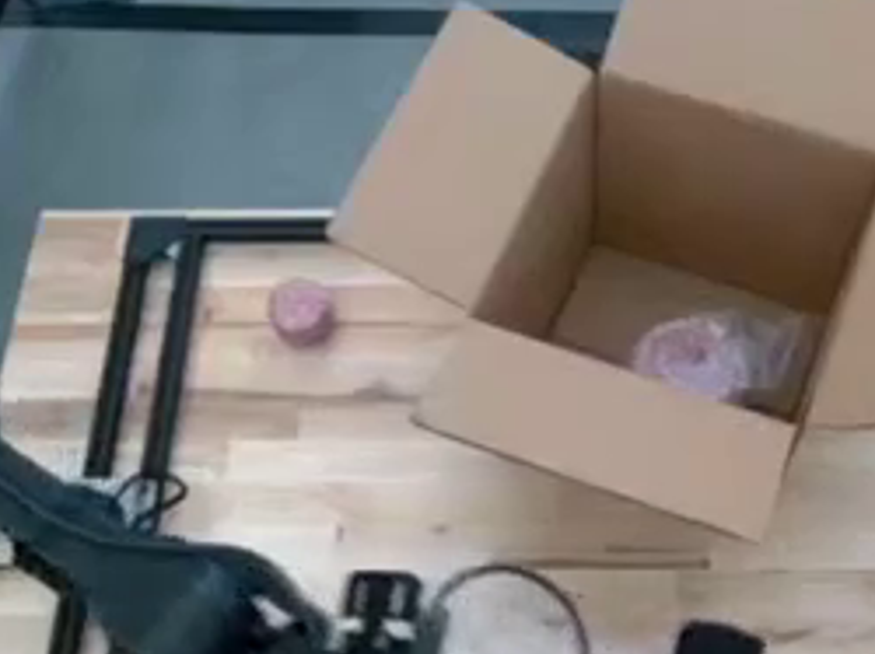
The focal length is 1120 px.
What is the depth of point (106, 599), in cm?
58.2
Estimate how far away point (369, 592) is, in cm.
75.0
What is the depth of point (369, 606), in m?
0.745
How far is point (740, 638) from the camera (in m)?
0.800
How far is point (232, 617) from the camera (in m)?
0.582
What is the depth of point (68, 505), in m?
0.604
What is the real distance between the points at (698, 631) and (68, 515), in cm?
42.2
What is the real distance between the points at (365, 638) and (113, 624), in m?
0.198
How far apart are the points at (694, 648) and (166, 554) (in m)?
0.374
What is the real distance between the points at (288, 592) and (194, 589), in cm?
5.2
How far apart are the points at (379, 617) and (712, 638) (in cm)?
23.4
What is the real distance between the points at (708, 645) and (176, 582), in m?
0.375
